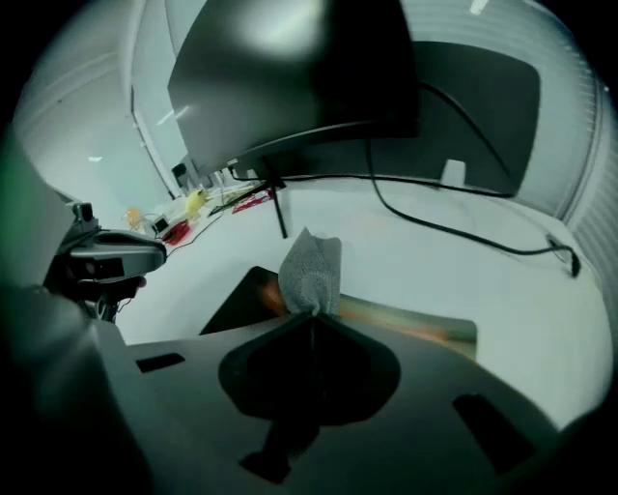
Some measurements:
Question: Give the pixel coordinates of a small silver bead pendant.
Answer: No small silver bead pendant in view, so I can't say.

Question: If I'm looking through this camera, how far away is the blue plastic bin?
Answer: I don't see a blue plastic bin.

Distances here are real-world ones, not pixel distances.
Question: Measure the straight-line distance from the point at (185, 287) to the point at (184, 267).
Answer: My estimate is 6.5 centimeters.

